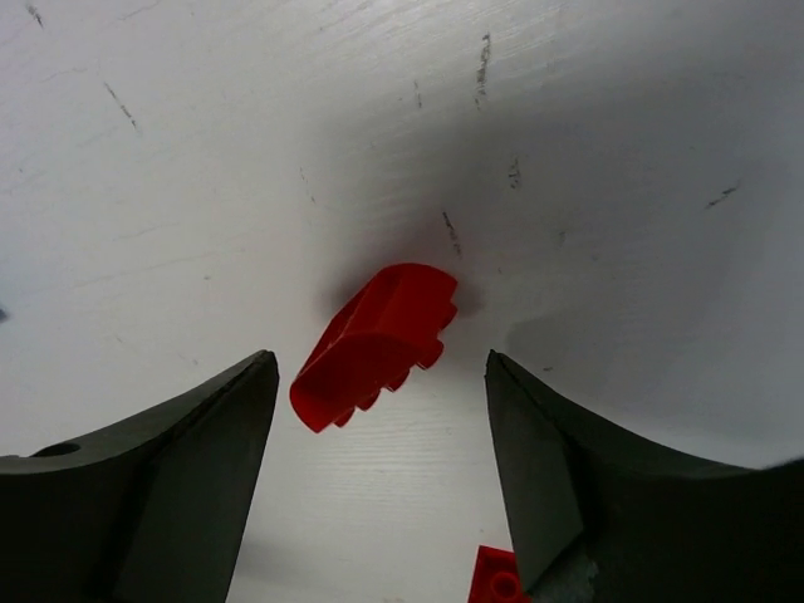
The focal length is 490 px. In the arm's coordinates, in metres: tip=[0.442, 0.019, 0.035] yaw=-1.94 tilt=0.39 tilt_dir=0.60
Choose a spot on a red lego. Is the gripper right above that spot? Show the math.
Red lego: at (383, 333)
Spot straight below the gripper: (381, 363)
Error right in the picture ≈ 0.004 m
Error up in the picture ≈ 0.022 m
Picture right, in the arm's axes = (cos(yaw), sin(yaw)) = (cos(-1.94), sin(-1.94)) = (-0.361, -0.933)
Picture up, in the arm's axes = (-sin(yaw), cos(yaw)) = (0.933, -0.361)
Move = error right · picture right + error up · picture up = 0.004 · (-0.361, -0.933) + 0.022 · (0.933, -0.361) = (0.019, -0.012) m
New position = tip + move = (0.442, 0.019) + (0.019, -0.012) = (0.461, 0.007) m
Distance to move = √(0.019² + (-0.012)²) = 0.022 m
Lined up (within 0.02 m)? 0.022 ≥ 0.02, so no
